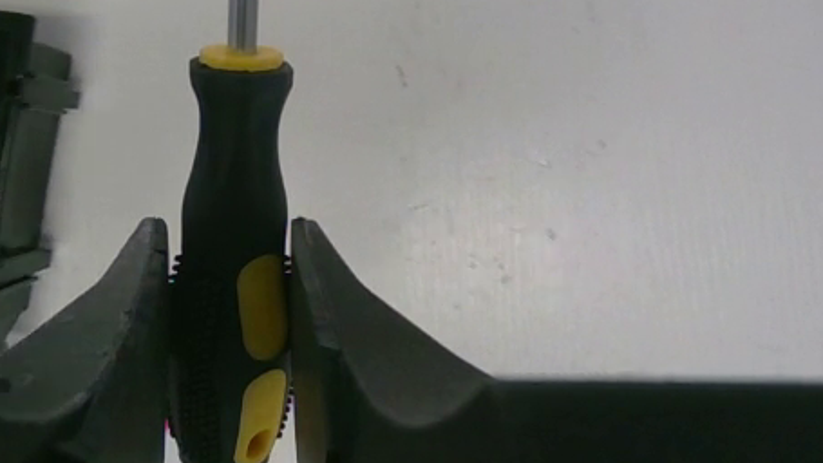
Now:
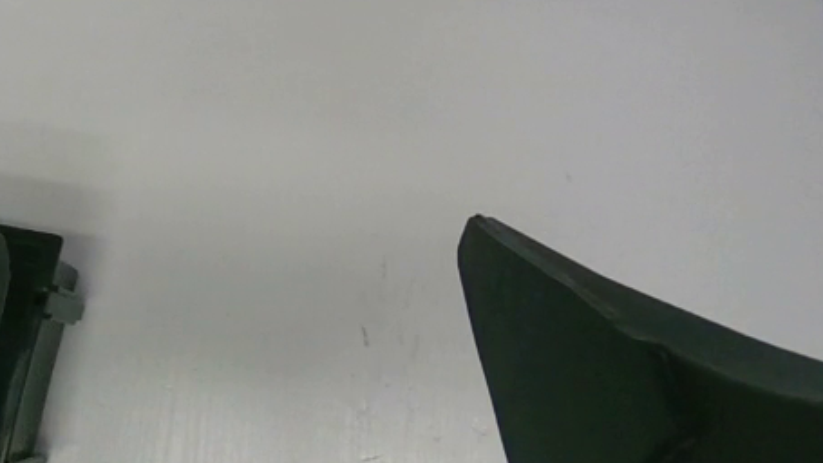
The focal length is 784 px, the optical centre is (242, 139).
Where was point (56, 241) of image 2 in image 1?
[27, 21]
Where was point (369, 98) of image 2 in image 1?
out of view
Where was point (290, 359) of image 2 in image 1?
[318, 112]
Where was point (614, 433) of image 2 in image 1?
on the gripper
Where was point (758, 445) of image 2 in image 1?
on the gripper
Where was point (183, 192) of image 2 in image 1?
out of view
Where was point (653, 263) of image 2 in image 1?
out of view
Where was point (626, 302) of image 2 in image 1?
on the gripper
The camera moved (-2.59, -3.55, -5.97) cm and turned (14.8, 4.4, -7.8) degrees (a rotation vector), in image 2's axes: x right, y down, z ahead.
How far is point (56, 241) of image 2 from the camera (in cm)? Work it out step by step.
Same point in image 1: (27, 21)
Lens distortion: small
Corrected for the turn = (27, 21) rotated by (-14.8, -4.4, 7.8) degrees = (-32, 191)
Parallax in x = -32 - 56 = -88 px
Pixels from centre = -32 - 242 = -274 px
Depth = (focal length * move right - pixels from centre * move ahead) / parallax = (784 * (-2.59) - (-274) * (-5.97)) / (-88) = (-2030.56 - 1635.78) / (-88) = -3666.34 / (-88) = 41.7 cm
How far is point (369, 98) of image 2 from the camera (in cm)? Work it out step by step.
Same point in image 1: out of view, so can't triangulate
Depth: about 51.2 cm
